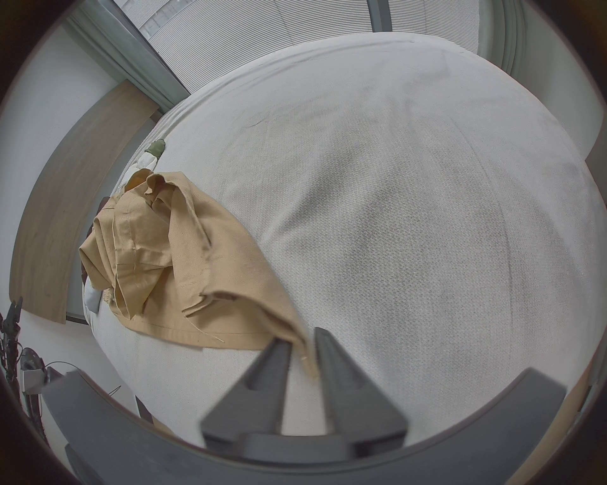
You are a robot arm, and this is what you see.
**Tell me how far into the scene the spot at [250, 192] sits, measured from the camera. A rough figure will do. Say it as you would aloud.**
six inches

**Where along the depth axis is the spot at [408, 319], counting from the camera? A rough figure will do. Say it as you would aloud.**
three inches

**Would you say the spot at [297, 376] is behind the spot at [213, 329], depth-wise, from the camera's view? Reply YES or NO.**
NO

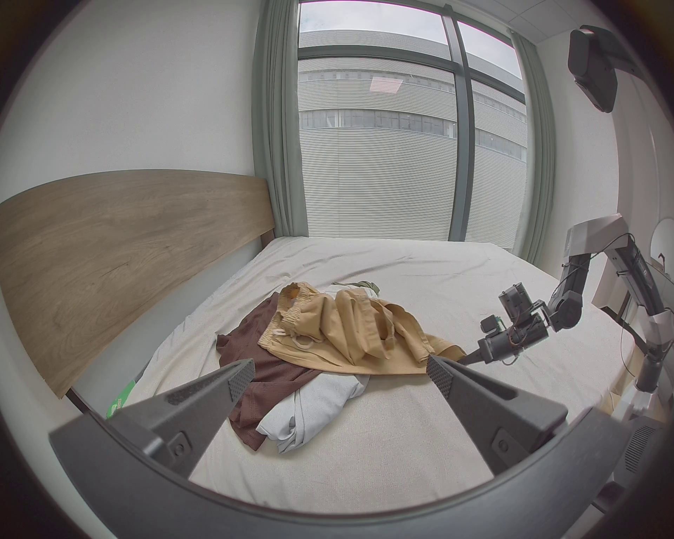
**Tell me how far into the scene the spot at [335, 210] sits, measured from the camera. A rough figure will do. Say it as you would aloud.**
fifty-seven inches

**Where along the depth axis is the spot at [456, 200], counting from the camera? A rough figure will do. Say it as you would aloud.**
fifty-four inches

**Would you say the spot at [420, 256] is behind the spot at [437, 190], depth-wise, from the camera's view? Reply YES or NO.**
NO

